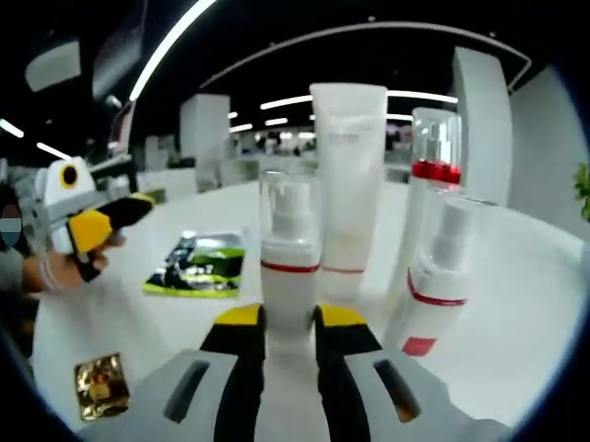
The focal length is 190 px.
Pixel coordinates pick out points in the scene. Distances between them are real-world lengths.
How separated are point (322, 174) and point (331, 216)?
3.4 centimetres

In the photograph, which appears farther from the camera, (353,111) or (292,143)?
(292,143)

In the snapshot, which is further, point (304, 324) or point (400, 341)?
point (304, 324)

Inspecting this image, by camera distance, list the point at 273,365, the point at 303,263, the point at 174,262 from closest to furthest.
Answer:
the point at 303,263
the point at 273,365
the point at 174,262

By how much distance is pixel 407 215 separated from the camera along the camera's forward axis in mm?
125

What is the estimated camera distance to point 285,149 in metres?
4.268

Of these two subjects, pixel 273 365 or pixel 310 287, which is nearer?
pixel 310 287

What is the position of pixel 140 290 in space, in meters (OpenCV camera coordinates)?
(-0.181, 0.084, 0.170)

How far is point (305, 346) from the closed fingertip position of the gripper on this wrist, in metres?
0.041

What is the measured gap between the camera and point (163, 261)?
0.770 ft

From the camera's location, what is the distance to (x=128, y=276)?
0.190m

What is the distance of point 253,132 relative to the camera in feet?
15.309

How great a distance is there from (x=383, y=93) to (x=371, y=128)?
0.112ft

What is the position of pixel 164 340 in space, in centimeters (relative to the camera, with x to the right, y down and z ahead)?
(-10.9, 10.3, 11.7)

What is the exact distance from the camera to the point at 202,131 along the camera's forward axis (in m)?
3.773

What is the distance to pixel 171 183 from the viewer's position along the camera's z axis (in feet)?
5.848

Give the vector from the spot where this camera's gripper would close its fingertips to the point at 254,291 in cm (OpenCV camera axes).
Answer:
(-5.0, 1.8, 6.2)

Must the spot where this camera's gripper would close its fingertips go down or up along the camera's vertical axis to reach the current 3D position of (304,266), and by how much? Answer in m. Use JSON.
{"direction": "up", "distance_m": 0.035}

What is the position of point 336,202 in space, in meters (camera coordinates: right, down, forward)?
(0.034, -0.014, 0.144)

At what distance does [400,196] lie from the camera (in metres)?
0.565

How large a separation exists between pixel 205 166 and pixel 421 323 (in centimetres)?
460.0

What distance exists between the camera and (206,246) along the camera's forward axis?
0.277 meters

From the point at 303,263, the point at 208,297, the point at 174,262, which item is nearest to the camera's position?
the point at 303,263

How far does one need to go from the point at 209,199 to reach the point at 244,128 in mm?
4842

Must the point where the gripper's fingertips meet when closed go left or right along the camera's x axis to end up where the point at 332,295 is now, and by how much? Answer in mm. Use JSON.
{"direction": "right", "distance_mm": 27}

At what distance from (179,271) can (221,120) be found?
4.808m

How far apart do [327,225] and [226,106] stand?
5.065 meters
